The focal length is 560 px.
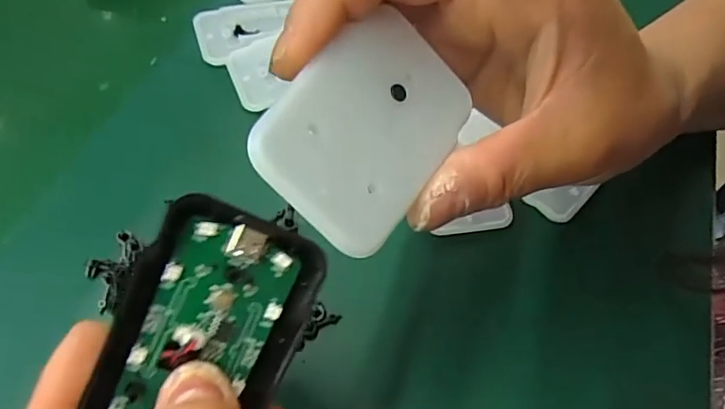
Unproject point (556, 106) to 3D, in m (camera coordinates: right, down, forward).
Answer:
(0.054, -0.027, 0.156)

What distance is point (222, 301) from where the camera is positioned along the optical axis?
0.466 feet

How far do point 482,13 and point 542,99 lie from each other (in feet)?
0.098

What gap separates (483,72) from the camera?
0.190 meters

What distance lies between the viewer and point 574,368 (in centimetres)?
21.7

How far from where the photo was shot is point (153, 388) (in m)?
0.136

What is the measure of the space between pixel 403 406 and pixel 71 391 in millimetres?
125

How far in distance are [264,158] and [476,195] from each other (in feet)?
0.194

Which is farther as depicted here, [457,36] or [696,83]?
[696,83]

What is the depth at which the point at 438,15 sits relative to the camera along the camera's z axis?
168 millimetres

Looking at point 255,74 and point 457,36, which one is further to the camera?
point 255,74

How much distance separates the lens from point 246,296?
0.473ft

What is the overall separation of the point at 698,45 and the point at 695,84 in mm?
23

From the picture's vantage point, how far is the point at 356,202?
13.5 cm

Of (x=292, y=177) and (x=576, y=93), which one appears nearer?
(x=292, y=177)

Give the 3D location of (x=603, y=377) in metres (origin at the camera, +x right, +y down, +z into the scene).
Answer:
(0.094, 0.067, 0.214)

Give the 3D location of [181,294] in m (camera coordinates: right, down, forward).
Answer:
(-0.045, 0.023, 0.138)

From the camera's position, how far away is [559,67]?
0.154 m

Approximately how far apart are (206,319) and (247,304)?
1.1cm

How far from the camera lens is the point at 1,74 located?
602mm

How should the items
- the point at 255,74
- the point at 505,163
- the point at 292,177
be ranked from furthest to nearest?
the point at 255,74 > the point at 505,163 > the point at 292,177

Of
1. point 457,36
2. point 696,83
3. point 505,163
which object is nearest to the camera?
point 505,163
